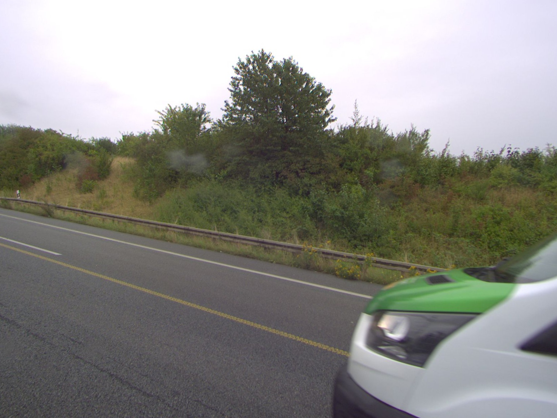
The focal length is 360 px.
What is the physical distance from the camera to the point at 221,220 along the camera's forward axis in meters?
17.4

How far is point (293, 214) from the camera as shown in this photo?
19458 mm

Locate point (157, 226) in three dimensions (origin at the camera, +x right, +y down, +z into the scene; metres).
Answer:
(-5.95, 0.83, 17.07)

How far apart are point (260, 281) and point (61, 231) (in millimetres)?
9806

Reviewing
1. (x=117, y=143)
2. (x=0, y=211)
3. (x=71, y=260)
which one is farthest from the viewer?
(x=117, y=143)

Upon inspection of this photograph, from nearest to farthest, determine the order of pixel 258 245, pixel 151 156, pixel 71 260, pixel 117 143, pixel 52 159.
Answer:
pixel 71 260 < pixel 258 245 < pixel 151 156 < pixel 52 159 < pixel 117 143

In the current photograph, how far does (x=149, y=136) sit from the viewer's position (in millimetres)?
30019

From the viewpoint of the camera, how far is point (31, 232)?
40.1ft

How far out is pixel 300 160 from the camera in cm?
2105

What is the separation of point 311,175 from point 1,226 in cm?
1508

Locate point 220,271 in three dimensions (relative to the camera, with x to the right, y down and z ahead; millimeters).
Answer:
(-1558, 1623, 9389)

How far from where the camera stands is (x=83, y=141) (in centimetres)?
3727

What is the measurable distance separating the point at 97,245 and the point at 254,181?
11.8 metres

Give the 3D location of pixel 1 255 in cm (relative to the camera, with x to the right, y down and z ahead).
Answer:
(-599, 97, 729)

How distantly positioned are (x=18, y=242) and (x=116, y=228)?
8465mm

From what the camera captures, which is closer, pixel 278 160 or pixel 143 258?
pixel 143 258

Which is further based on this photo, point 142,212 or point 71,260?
point 142,212

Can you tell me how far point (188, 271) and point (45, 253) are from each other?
11.5 ft

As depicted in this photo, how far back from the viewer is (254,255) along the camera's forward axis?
1372 cm

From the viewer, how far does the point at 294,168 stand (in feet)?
67.5

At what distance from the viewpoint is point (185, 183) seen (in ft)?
86.0

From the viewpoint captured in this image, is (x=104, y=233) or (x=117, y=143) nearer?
(x=104, y=233)

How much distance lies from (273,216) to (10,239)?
12.0 m
